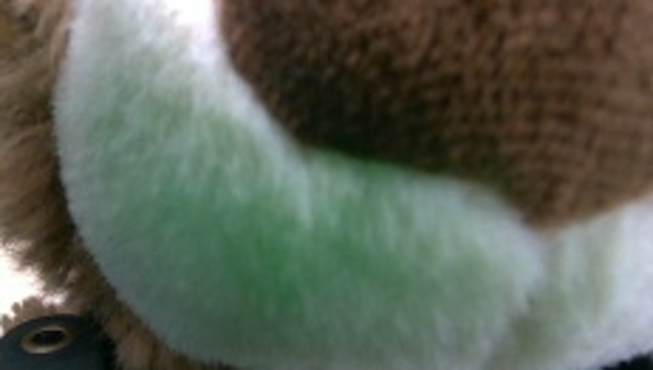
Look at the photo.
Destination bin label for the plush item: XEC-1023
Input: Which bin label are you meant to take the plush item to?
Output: The plush item should go to the bin labelled XEC-1023.
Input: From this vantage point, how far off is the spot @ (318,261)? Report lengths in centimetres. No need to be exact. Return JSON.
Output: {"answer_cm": 5}
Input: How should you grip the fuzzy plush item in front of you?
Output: Close your grip gently around it, since it is soft and its fur could get pulled or snagged.
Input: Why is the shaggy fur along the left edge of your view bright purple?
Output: It isn't purple; the shaggy fur along the left edge is brown.
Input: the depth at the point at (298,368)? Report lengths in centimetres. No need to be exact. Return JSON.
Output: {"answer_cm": 6}
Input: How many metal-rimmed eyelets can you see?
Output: Just one
